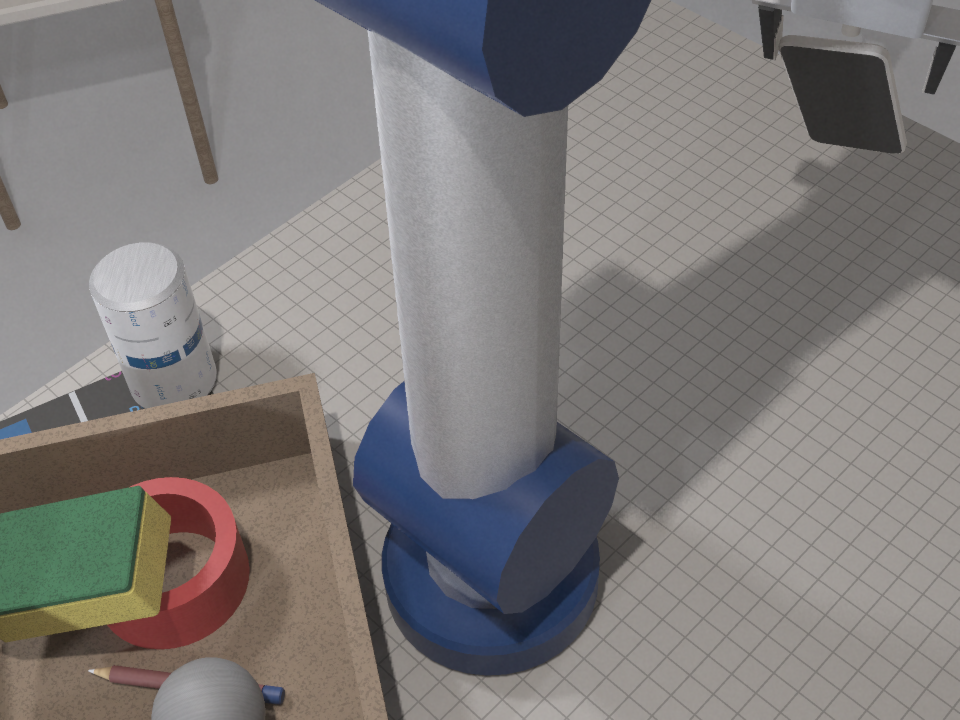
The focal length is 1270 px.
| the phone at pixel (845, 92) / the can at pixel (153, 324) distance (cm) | 50.9 |
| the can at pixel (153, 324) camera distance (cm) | 87.8 |
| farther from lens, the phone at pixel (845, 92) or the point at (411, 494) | phone at pixel (845, 92) |
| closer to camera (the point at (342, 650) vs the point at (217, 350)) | point at (342, 650) |
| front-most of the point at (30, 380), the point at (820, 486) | point at (820, 486) |
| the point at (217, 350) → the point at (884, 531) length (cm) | 51.3 |
